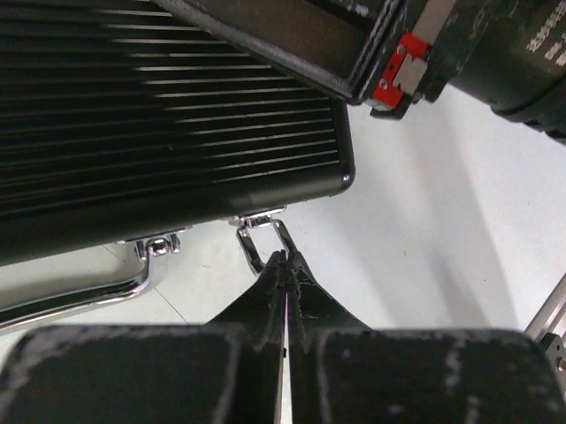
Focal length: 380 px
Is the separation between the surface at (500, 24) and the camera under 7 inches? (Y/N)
Y
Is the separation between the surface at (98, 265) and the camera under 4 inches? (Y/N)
N
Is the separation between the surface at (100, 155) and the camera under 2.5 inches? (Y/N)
N
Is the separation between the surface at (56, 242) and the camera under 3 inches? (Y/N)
N
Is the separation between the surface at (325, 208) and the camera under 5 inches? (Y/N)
N
